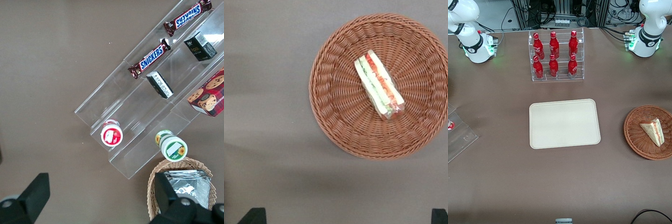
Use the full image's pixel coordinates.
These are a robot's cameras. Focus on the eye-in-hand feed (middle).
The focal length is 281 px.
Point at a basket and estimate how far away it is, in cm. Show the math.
Position in the image: (334, 100)
Edges: (381, 14), (381, 159)
Apparent span = 159 - 14 = 145 px
Real span: about 29.2 cm
Distance = focal length * real span / apparent span = 281 * 29.2 / 145 = 56.6 cm
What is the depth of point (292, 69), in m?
0.61
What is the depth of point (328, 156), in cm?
64.5
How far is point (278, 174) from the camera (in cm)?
64.9
